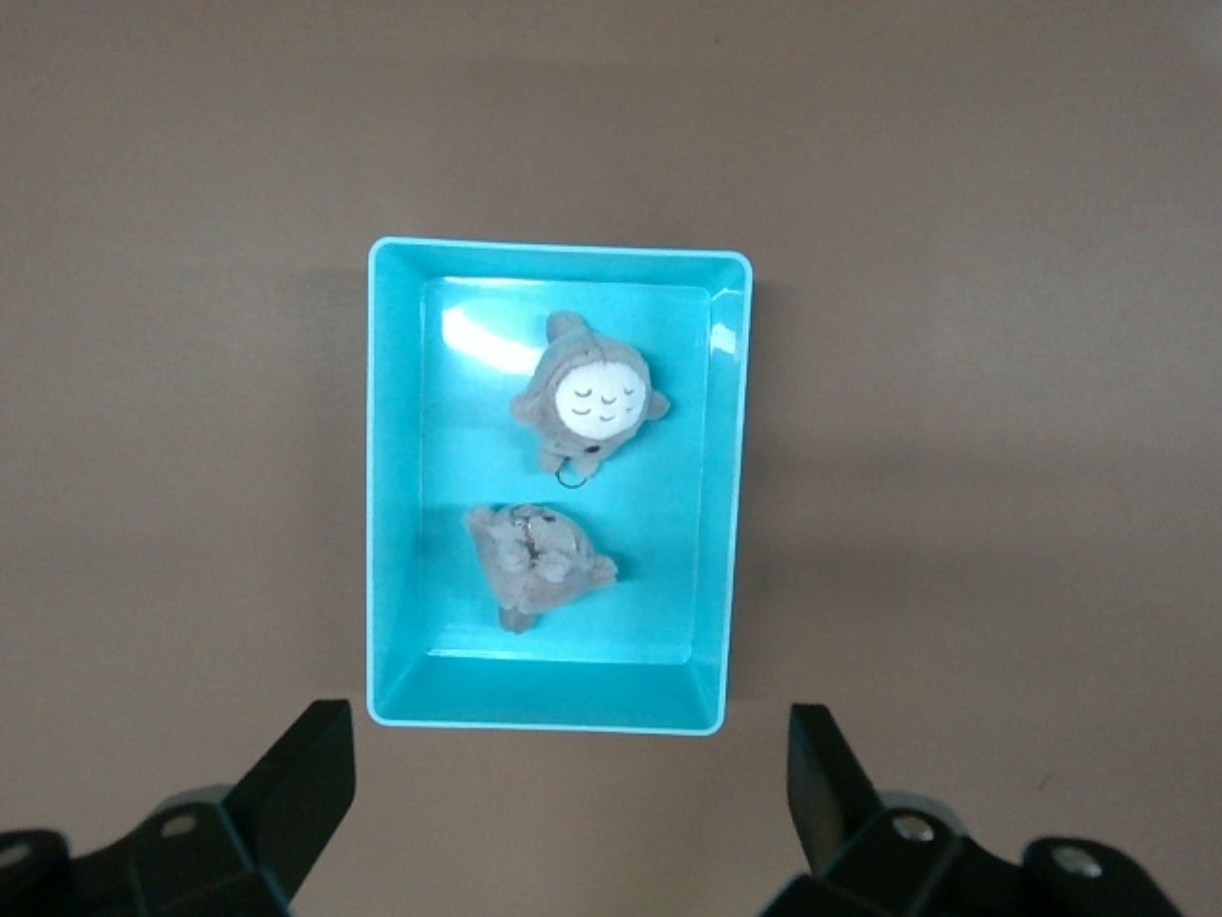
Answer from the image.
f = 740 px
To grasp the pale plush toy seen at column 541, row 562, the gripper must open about 0.075 m.
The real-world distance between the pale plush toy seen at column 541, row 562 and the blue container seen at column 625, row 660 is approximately 0.146 m.
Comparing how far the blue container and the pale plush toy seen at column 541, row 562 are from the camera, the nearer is the pale plush toy.
